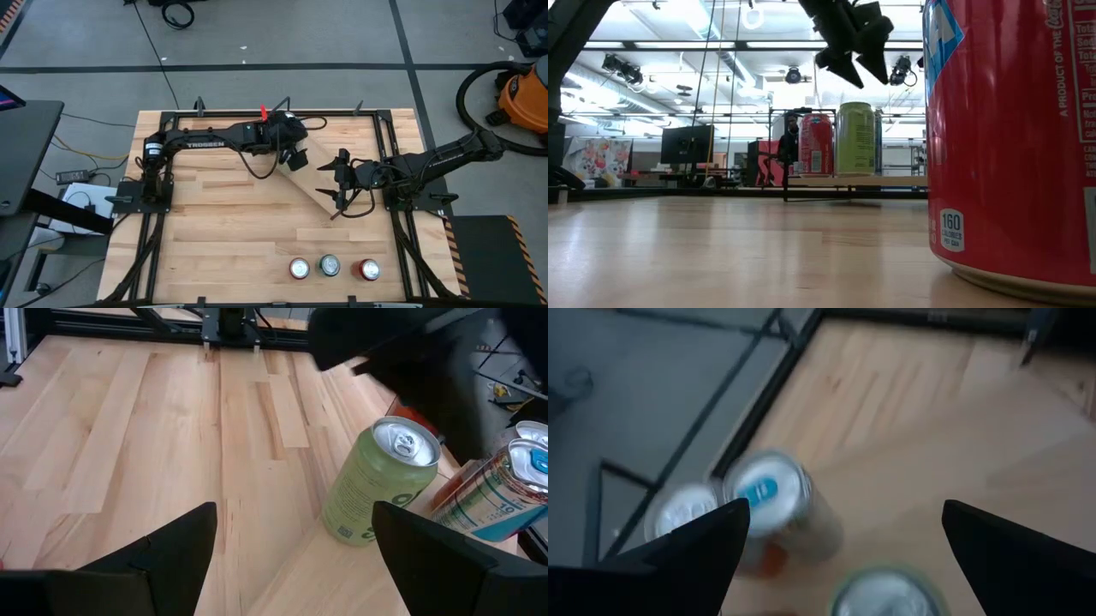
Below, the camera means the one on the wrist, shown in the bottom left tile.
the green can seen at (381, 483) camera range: 0.204 m
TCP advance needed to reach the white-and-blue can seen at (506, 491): 0.083 m
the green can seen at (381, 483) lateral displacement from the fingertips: Right: 0.070 m
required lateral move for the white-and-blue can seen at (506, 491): Right
